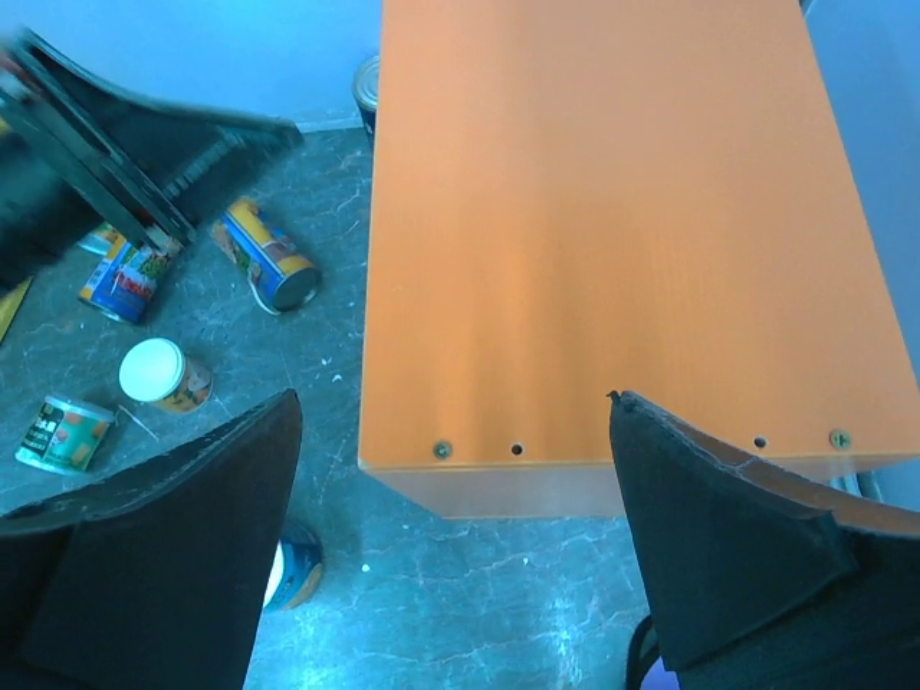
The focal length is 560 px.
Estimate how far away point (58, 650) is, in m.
0.063
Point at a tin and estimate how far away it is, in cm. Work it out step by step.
Pixel: (282, 276)
Edges: (246, 275), (287, 237)
Span in pixels = √((287 − 246)² + (275 − 237)²) = 56 px
Physical span ≈ 6.2 cm
Distance = focal length × physical span ÷ span in pixels = 560 × 6.2 ÷ 56 = 62.0 cm
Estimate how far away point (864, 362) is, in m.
0.236
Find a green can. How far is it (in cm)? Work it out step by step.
Pixel: (65, 434)
Edges: (47, 469), (84, 401)
Span in pixels = √((84 − 47)² + (469 − 401)²) = 77 px
Physical span ≈ 7.4 cm
Distance = focal length × physical span ÷ span in pixels = 560 × 7.4 ÷ 77 = 53.8 cm
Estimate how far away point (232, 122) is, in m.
0.279
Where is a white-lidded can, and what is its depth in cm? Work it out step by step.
Pixel: (158, 374)
Edges: (130, 352), (197, 406)
Span in pixels = √((197 − 130)² + (406 − 352)²) = 86 px
Physical span ≈ 8.8 cm
Distance = focal length × physical span ÷ span in pixels = 560 × 8.8 ÷ 86 = 57.3 cm
